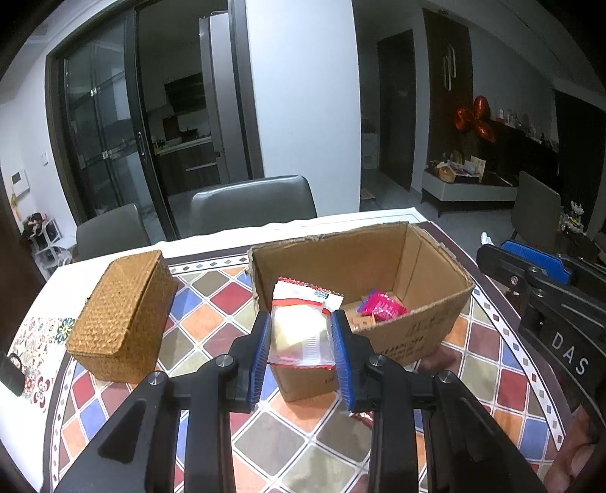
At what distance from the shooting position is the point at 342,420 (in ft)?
0.78

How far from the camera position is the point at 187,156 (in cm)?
277.3

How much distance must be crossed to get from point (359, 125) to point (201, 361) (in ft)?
4.46

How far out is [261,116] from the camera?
1.08m

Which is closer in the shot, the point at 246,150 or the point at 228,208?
the point at 228,208

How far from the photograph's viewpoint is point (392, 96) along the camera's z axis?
2391 mm

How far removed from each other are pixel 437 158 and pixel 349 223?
2188 mm

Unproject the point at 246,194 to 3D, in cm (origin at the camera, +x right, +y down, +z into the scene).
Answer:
(-15.6, -18.4, 64.6)

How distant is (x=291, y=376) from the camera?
8.02 inches

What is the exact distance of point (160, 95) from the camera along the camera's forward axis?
227.2 cm

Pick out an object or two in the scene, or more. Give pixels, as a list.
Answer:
- clear snack packet (301, 326)

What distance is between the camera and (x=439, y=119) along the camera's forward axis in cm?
176.9

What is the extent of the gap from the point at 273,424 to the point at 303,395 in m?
0.06

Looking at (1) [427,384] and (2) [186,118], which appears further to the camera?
(2) [186,118]

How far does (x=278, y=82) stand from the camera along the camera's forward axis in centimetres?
97.0

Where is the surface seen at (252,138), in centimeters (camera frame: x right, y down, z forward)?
(-26.2, -65.7, 114.4)

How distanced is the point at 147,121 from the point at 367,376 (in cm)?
168.8

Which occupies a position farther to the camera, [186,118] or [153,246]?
[186,118]
